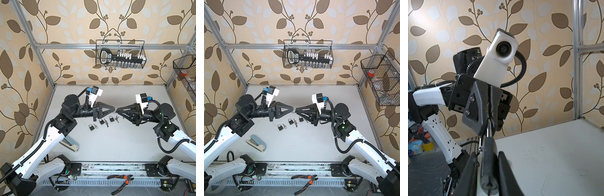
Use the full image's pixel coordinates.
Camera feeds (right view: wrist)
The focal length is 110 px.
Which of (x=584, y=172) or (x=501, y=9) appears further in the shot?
(x=501, y=9)

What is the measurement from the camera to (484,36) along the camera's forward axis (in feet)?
2.05

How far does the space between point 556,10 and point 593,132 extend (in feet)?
2.22

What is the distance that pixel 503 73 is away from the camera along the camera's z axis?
181 millimetres

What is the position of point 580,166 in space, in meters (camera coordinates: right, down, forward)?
(0.301, 0.269, 0.523)

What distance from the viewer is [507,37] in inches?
5.83

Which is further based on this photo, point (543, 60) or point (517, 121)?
point (517, 121)

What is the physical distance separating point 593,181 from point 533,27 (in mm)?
726

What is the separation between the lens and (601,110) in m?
0.72

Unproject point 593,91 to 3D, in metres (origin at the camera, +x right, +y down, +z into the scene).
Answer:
(0.503, -0.034, 0.737)

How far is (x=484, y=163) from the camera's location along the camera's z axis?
0.251 ft

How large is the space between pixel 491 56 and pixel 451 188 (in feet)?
1.80

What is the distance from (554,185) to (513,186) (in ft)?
1.70

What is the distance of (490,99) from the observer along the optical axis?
5.71 inches

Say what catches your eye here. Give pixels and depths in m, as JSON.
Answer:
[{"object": "black padlock", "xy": [488, 166], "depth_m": 0.074}]

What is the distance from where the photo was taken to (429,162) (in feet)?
2.01

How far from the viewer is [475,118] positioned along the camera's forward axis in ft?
0.54

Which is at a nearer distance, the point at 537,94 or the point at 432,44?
the point at 432,44
